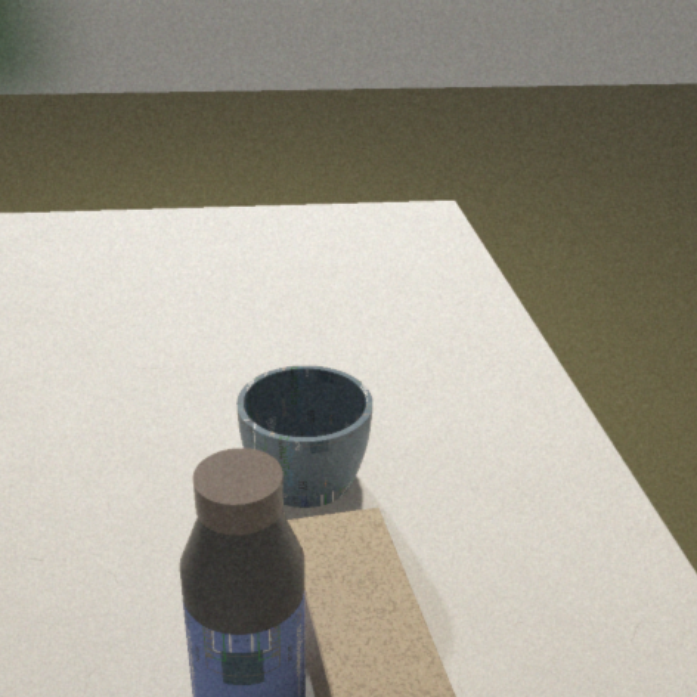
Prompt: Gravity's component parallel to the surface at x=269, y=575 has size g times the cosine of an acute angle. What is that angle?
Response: 20°

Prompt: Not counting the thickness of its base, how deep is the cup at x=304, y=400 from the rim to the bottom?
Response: 1.9 inches

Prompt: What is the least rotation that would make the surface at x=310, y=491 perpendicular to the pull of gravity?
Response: 74°

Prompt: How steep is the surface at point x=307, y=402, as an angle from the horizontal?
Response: 82°

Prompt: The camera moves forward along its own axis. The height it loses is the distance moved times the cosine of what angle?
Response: 60°

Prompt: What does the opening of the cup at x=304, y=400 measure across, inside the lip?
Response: 2.6 inches

